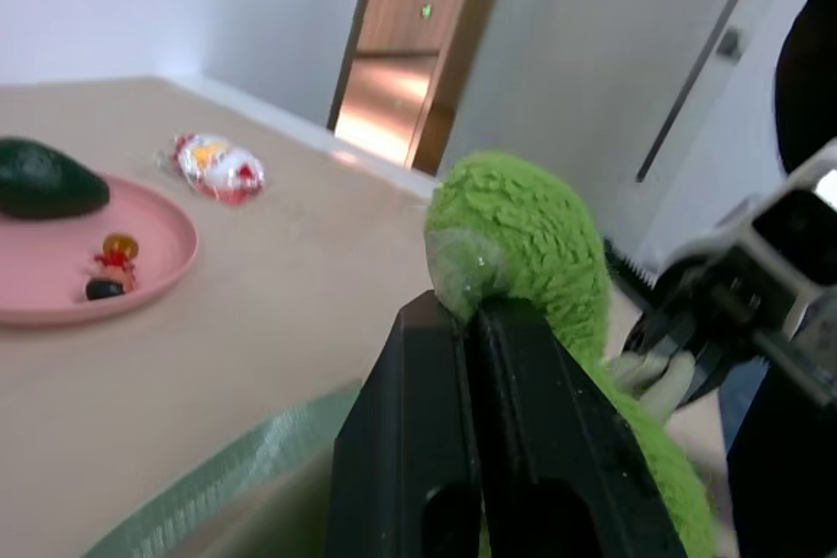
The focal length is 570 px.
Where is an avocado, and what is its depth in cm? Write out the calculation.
Position in the image: (26, 180)
Endpoints: (21, 218), (51, 149)
Size in the image = sqrt((51 - 21)**2 + (218 - 149)**2) = 75 px
True size ~ 5.0 cm
Distance = focal length * true size / size in the image = 570 * 5.0 / 75 = 38.0 cm
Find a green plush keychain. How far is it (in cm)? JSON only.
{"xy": [510, 231], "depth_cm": 8.8}
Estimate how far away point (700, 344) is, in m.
0.224
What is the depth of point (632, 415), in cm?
11.5
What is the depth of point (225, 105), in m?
0.787
